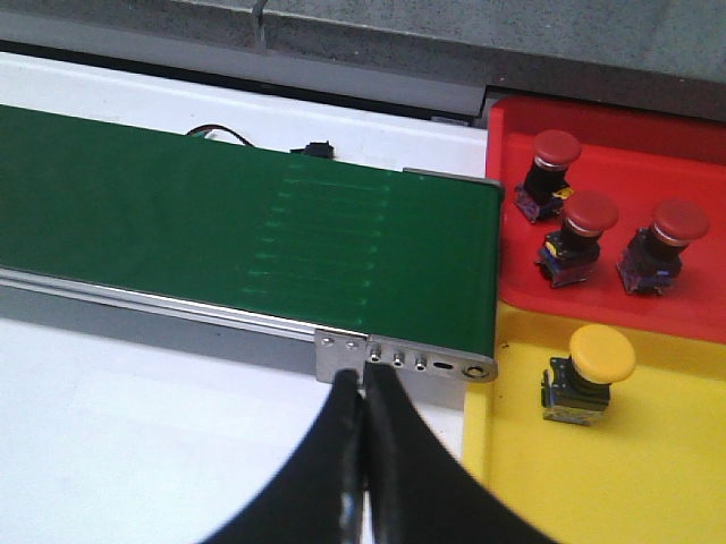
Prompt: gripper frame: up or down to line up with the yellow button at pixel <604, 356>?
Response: down

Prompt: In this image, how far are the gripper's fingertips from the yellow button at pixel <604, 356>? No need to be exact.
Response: 26 cm

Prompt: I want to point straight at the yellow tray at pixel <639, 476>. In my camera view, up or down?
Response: down

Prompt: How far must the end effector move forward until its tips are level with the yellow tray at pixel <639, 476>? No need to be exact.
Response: 19 cm

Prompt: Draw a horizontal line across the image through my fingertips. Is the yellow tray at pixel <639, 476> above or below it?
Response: below

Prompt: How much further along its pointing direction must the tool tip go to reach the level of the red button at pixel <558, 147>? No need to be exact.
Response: 35 cm

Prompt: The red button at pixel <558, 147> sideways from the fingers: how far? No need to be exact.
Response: 15 cm to the right

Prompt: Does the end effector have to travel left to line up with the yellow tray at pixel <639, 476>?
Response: nope

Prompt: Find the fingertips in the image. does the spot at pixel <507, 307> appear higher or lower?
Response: higher

